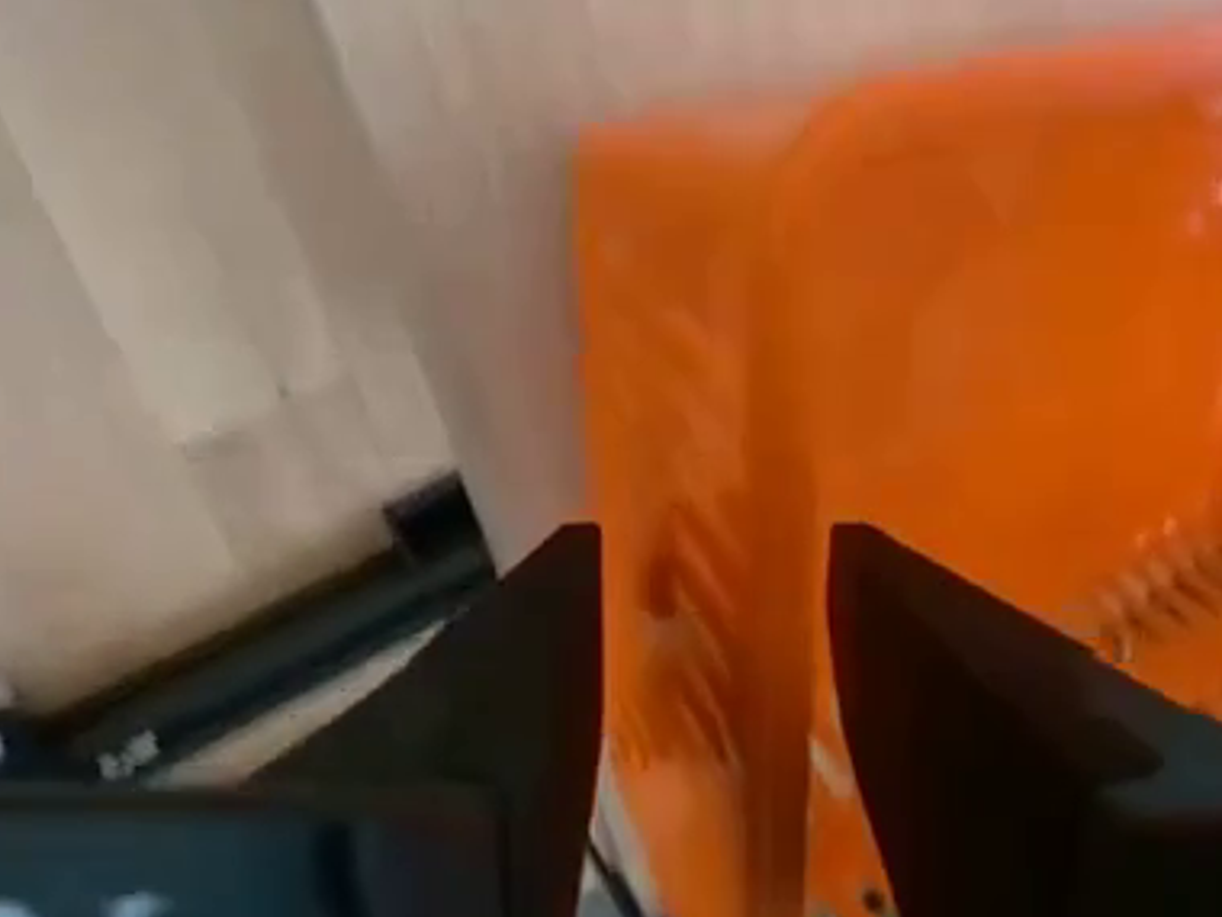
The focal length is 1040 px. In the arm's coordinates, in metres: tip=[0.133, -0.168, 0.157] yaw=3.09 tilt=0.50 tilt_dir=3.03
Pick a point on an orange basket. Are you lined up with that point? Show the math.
Orange basket: pixel (1136, 310)
Where the gripper would land: (695, 597)
Gap right in the picture ~ 0.162 m
Gap up in the picture ~ -0.008 m, ignoring height (the point only appears above the landing spot because of the viewpoint)
Picture right, in the arm's axes = (cos(yaw), sin(yaw)) = (cos(3.09), sin(3.09)) = (-0.999, 0.052)
Picture up, in the arm's axes = (-sin(yaw), cos(yaw)) = (-0.052, -0.999)
Move = gap right * picture right + gap up * picture up = 0.162 * (-0.999, 0.052) + (-0.008) * (-0.052, -0.999) = (-0.161, 0.016) m
New position = tip + move = (0.133, -0.168) + (-0.161, 0.016) = (-0.028, -0.152) m
Length of the move = sqrt((-0.161)**2 + 0.016**2) = 0.162 m
Lined up (within 0.02 m)? 0.162 >= 0.02, so no
